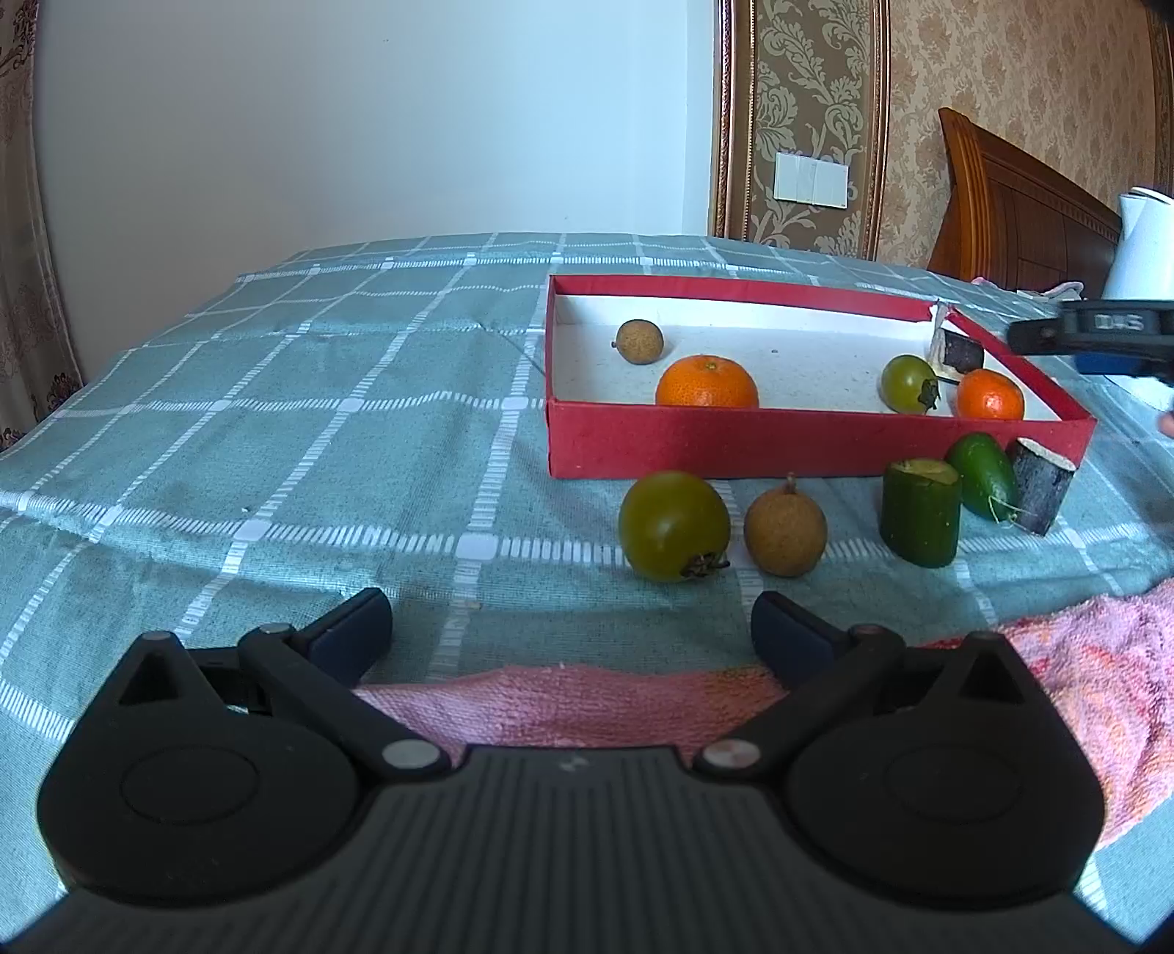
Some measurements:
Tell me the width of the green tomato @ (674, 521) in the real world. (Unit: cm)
about 3.3 cm
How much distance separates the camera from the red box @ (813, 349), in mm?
about 335 mm
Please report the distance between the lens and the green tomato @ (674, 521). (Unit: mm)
about 153 mm
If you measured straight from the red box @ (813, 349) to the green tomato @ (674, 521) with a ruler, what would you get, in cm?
about 24.4 cm
